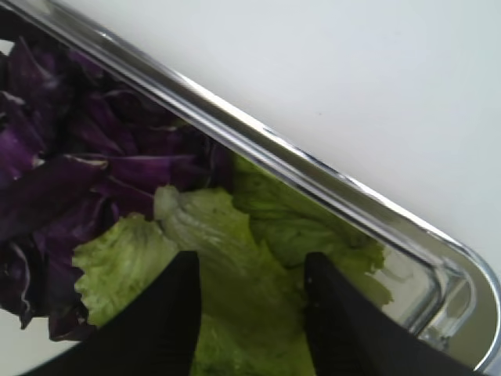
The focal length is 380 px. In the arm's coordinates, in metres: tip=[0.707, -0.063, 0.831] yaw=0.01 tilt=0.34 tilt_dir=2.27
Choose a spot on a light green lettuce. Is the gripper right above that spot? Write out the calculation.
Light green lettuce: at (236, 234)
Going straight down, the gripper lands at: (253, 279)
Error right in the image ≈ -0.006 m
Error up in the image ≈ 0.013 m
Image right, in the arm's axes = (cos(yaw), sin(yaw)) = (cos(0.01), sin(0.01)) = (1.000, 0.010)
Image up, in the arm's axes = (-sin(yaw), cos(yaw)) = (-0.010, 1.000)
Move = error right × image right + error up × image up = -0.006 × (1.000, 0.010) + 0.013 × (-0.010, 1.000) = (-0.006, 0.013) m
New position = tip + move = (0.707, -0.063) + (-0.006, 0.013) = (0.701, -0.050) m
Distance to move = √((-0.006)² + 0.013²) = 0.014 m
Lined up (within 0.02 m)? 0.014 < 0.02, so yes
